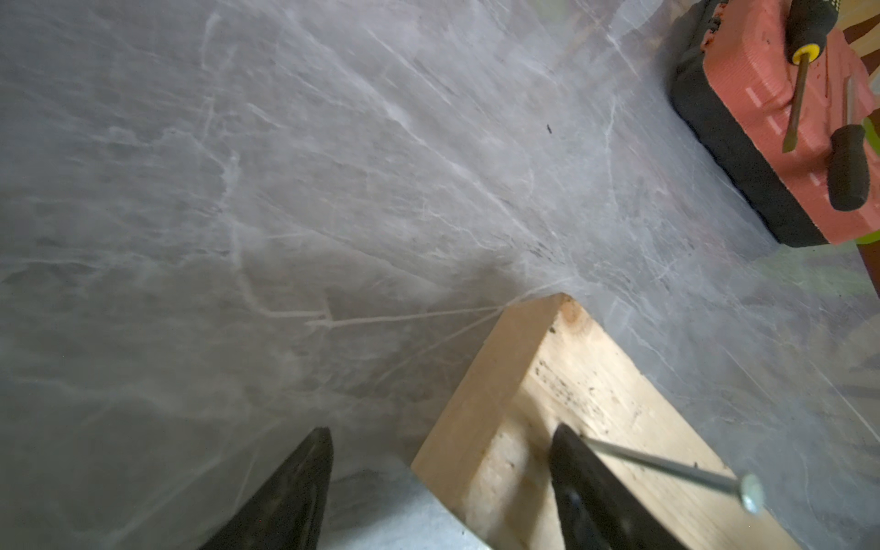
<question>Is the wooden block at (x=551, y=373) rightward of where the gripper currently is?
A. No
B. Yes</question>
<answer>B. Yes</answer>
